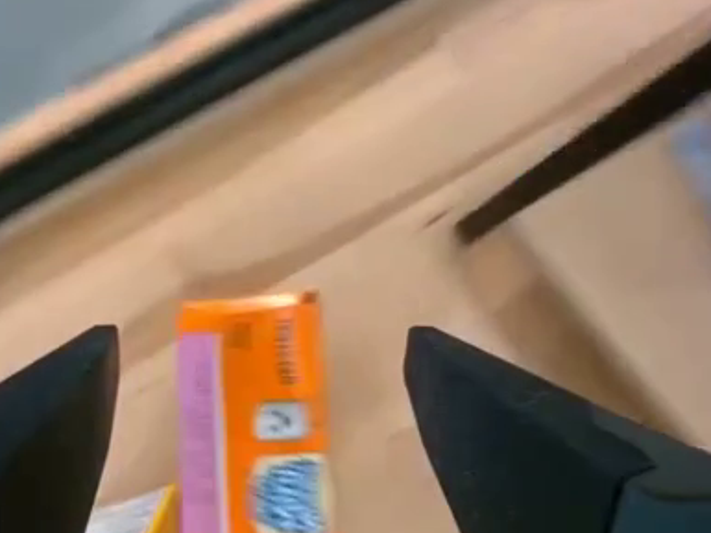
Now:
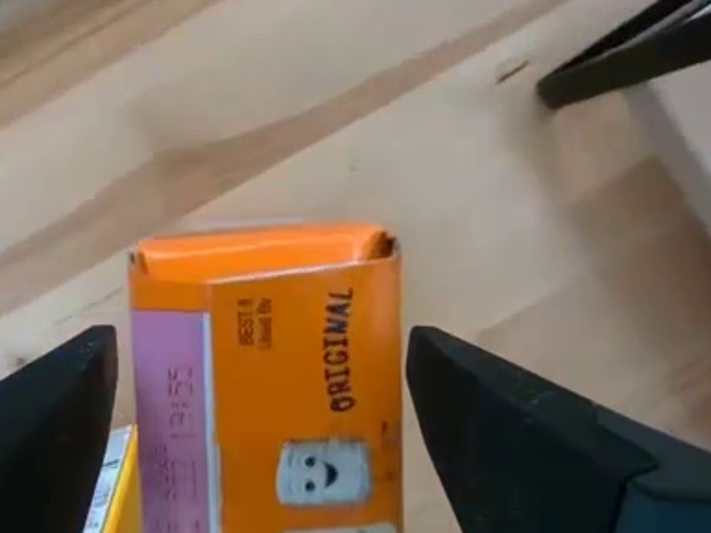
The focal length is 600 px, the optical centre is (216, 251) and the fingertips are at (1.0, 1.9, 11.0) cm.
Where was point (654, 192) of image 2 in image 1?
[543, 305]
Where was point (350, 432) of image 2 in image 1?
[297, 396]
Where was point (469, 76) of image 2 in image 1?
[405, 223]
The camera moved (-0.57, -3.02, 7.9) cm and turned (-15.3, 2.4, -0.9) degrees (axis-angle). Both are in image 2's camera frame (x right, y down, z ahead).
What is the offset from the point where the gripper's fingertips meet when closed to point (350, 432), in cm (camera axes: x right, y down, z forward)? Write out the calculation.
Same point in image 1: (297, 396)
Lens distortion: small
Corrected for the turn = (297, 396) rotated by (15.3, -2.4, 0.9) degrees = (269, 234)
Disparity in y = 234 - 432 = -198 px
Pixels from centre = 234 - 251 = -17 px
Depth = (focal length * move down - pixels from centre * move ahead) / disparity = (600 * (-3.02) - (-17) * 7.9) / (-198) = (-1812 - (-134.3)) / (-198) = -1677.7 / (-198) = 8.5 cm
Right of the camera = (x - centre x) * depth / focal length = (350 - 216) * 8.5 / 600 = 1.9 cm
Down from the camera = (y - centre y) * depth / focal length = (432 - 251) * 8.5 / 600 = 2.6 cm
From the fingertips = (right, down, depth) - fingertips = (1.9, 2.6, 8.5) - (1.0, 1.9, 11.0) = (0.9, 0.7, -2.5) cm
Would the fingertips close on that exact spot? maybe
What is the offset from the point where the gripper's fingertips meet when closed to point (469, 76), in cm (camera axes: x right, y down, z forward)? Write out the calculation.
Same point in image 1: (405, 223)
Lens distortion: small
Corrected for the turn = (405, 223) rotated by (15.3, -2.4, 0.9) degrees = (388, 61)
Disparity in x = 388 - 469 = -81 px
Pixels from centre = 388 - 216 = 172 px
Depth = (focal length * move right - pixels from centre * move ahead) / disparity = (600 * (-0.57) - 172 * 7.9) / (-81) = (-342 - 1358.8) / (-81) = -1700.8 / (-81) = 21.0 cm
Right of the camera ~ 9.0 cm
Down from the camera ~ -6.2 cm
From the fingertips = (right, down, depth) - fingertips = (9.0, -6.2, 21.0) - (1.0, 1.9, 11.0) = (8.0, -8.1, 10.0) cm
Would the fingertips close on that exact spot? no
